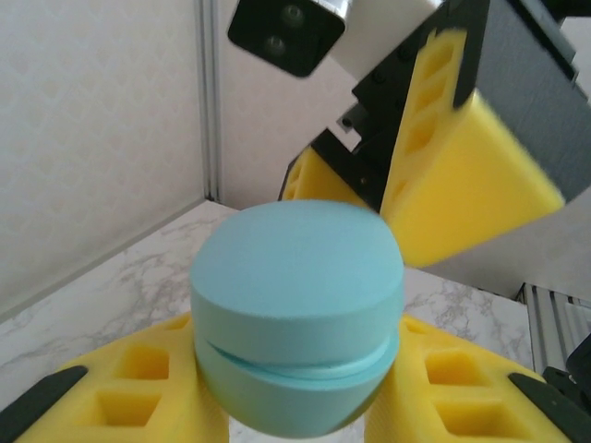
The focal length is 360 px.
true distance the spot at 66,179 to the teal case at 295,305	64.3 cm
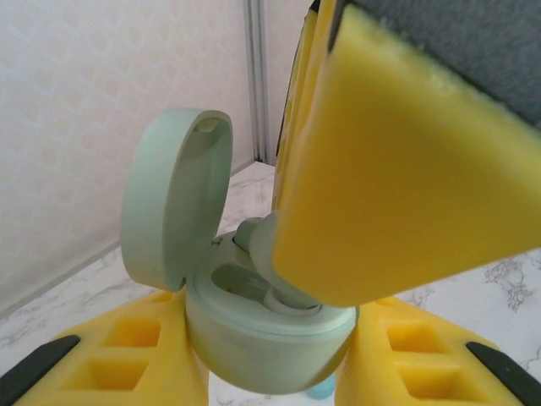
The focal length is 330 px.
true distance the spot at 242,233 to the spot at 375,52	6.5 cm
